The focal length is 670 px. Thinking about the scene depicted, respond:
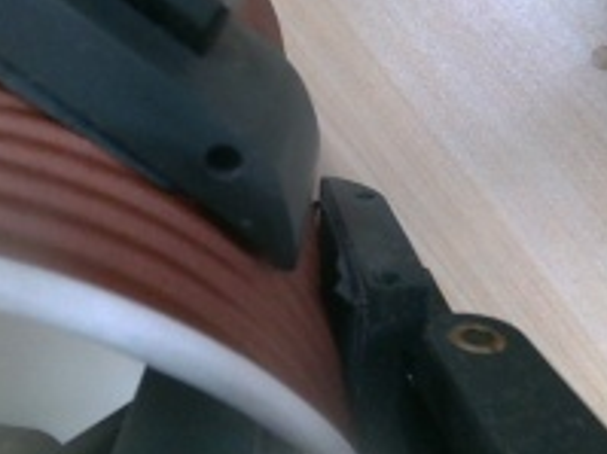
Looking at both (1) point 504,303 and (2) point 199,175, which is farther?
(1) point 504,303

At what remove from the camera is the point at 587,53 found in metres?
0.167

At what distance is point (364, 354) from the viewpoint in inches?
3.12

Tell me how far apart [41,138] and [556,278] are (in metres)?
0.135

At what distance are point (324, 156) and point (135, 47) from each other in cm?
13.2

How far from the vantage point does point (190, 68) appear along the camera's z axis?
0.065m

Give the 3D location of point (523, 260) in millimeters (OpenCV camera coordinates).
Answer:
(53, 8, 168)

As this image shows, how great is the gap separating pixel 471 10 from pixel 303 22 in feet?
0.159

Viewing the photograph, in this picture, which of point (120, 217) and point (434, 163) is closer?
point (120, 217)

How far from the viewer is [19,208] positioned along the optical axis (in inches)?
2.18

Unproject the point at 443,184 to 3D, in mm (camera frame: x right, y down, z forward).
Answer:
(36, -11, 177)

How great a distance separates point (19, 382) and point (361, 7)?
13.5cm

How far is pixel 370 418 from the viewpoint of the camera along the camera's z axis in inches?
3.15

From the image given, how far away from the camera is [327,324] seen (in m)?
0.084

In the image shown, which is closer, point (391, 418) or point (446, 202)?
point (391, 418)

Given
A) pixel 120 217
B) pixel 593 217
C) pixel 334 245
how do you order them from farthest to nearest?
pixel 593 217
pixel 334 245
pixel 120 217

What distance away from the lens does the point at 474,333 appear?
76 millimetres

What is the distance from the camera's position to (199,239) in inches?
2.64

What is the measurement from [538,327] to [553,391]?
103 mm

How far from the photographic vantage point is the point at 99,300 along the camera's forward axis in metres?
0.054

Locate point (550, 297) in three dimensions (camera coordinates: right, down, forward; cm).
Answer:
(5.8, 1.6, 16.4)

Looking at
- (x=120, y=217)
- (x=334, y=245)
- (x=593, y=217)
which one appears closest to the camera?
(x=120, y=217)

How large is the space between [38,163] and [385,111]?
0.137 metres
